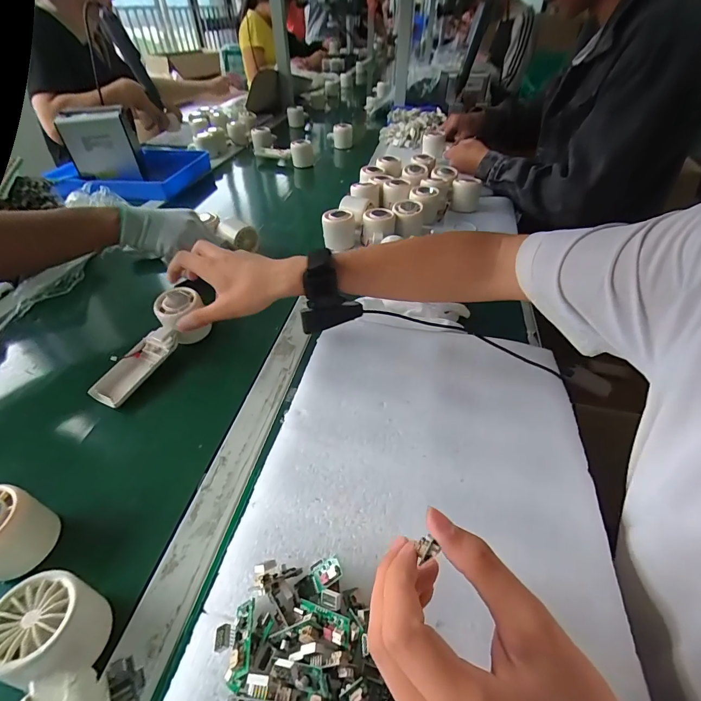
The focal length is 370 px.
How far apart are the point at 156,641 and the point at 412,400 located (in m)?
0.279

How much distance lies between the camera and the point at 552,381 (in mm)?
389

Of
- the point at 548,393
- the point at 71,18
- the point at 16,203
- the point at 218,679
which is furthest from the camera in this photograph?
the point at 71,18

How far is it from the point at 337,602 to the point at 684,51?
0.873m

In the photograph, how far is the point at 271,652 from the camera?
22.0 cm

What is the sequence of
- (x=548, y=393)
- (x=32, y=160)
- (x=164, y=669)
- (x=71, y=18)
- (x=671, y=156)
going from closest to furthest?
(x=164, y=669)
(x=548, y=393)
(x=671, y=156)
(x=71, y=18)
(x=32, y=160)

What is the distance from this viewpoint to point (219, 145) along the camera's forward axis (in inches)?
42.44

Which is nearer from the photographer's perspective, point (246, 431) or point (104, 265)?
point (246, 431)

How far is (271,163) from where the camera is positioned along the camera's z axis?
3.586 feet

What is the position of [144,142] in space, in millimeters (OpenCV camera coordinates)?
(-703, -709, 1249)

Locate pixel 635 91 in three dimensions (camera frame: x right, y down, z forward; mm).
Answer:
(455, -413, 585)

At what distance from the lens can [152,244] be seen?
513 millimetres

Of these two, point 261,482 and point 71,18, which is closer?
point 261,482

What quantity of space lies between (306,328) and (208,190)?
0.823 metres

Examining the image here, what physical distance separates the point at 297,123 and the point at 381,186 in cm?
88.6

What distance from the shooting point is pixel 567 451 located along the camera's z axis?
33.2 centimetres

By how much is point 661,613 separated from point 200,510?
1.178 feet

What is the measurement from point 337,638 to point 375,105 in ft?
5.764

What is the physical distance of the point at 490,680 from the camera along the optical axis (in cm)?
14.4

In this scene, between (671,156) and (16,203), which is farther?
(671,156)

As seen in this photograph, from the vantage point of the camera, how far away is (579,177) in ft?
2.215

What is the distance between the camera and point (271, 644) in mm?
223

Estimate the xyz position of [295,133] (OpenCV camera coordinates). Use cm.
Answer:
(-20.1, -80.0, 134.6)
